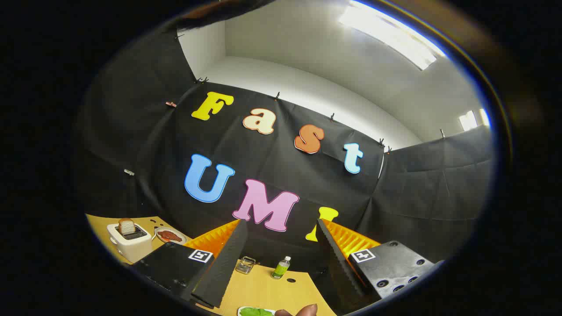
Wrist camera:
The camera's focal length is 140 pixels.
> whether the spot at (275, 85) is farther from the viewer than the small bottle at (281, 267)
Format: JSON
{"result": true}
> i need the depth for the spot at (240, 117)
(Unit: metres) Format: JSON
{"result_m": 0.95}
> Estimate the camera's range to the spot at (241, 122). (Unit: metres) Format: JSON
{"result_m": 0.94}
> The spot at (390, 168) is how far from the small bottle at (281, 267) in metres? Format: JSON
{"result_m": 1.04}
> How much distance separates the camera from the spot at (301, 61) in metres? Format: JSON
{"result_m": 1.62}
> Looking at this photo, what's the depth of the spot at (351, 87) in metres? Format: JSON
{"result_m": 1.76}
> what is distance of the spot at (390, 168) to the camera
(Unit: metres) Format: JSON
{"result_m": 0.87}
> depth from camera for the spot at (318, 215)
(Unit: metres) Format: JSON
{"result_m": 0.83}
